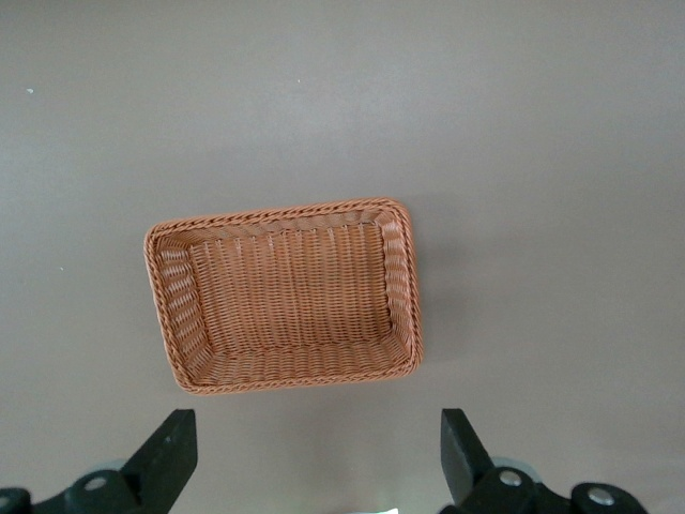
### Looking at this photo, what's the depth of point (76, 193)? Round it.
0.57 m

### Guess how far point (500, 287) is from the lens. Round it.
0.58 m

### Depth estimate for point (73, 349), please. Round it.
0.62 m

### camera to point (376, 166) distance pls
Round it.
0.55 m

